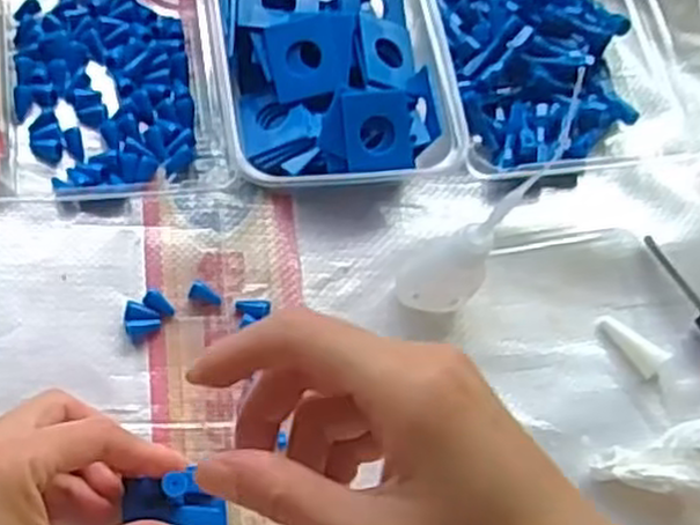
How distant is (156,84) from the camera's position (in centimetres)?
45.6

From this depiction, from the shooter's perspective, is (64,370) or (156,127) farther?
(156,127)

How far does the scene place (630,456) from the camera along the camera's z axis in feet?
1.341

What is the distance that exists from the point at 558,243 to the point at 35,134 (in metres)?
0.268

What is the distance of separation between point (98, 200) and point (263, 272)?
0.089 m

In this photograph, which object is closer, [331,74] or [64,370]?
[64,370]

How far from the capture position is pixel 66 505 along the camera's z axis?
1.129 ft

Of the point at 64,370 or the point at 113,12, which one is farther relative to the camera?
the point at 113,12

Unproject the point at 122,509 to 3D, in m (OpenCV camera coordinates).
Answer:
(-0.096, 0.104, 0.354)

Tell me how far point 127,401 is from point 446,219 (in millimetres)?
182

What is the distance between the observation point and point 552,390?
428 millimetres

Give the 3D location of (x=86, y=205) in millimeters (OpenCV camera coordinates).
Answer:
(-130, -29, 425)

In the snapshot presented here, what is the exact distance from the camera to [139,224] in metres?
0.425

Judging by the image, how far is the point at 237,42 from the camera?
0.453 metres

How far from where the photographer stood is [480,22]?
0.500m

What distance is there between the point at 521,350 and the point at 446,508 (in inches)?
7.78

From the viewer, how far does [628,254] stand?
46.6 cm

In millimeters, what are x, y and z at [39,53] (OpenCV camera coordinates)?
(-161, -109, 451)

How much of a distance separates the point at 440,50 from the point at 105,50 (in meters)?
0.170

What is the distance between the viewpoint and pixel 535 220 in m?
0.474

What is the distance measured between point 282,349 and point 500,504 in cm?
7.6
